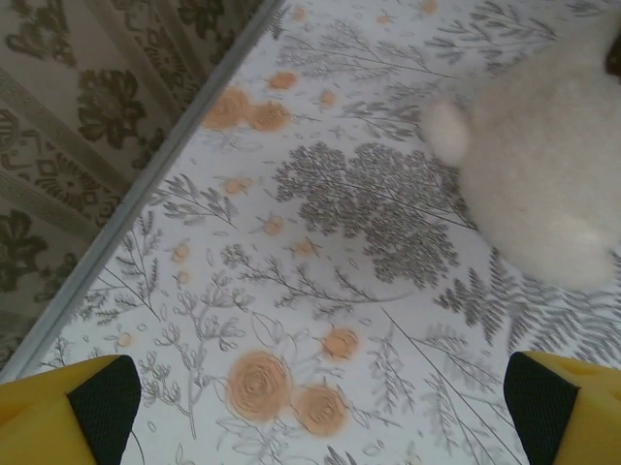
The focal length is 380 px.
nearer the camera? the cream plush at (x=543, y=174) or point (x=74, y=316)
The cream plush at (x=543, y=174).
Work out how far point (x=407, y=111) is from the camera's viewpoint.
Approx. 294 millimetres.
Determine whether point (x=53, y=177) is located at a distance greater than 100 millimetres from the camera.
Yes.
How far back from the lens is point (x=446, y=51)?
Approx. 312 millimetres.
